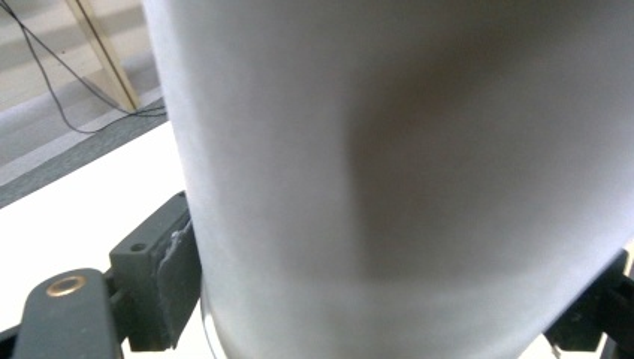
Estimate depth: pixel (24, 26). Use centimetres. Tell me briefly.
About 105cm.
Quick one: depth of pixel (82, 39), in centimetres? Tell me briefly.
About 122cm from the camera.
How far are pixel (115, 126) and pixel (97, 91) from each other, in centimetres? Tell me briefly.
Around 16cm, point to point.
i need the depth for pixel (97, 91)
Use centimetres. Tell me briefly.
The camera is 137cm from pixel (97, 91).
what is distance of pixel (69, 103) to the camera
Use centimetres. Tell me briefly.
Estimated at 130cm.
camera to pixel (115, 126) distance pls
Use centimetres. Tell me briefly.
Somewhere near 144cm.
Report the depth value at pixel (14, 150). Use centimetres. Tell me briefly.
Depth: 126cm.
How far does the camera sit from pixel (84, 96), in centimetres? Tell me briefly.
Looks like 134cm.
